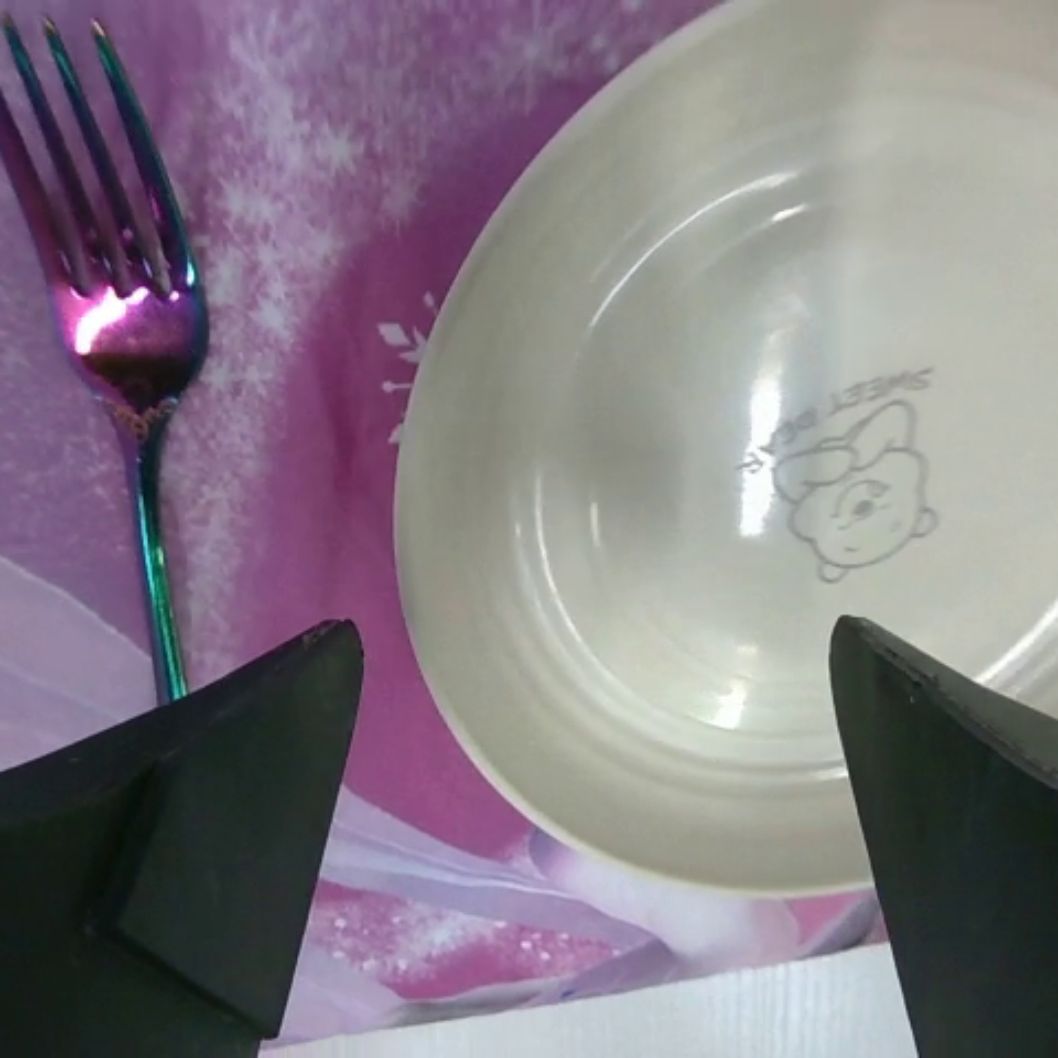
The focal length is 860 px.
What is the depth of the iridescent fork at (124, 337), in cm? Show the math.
Actual span ≈ 2.7 cm
Opposite edges: (69, 354), (207, 312)
Span in pixels = sqrt((207 - 69)^2 + (354 - 312)^2) = 144 px
Depth = focal length * actual span / span in pixels = 860 * 2.7 / 144 = 16.1 cm
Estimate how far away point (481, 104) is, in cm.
15.4
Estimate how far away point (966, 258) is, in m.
0.175
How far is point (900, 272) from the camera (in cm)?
17.3
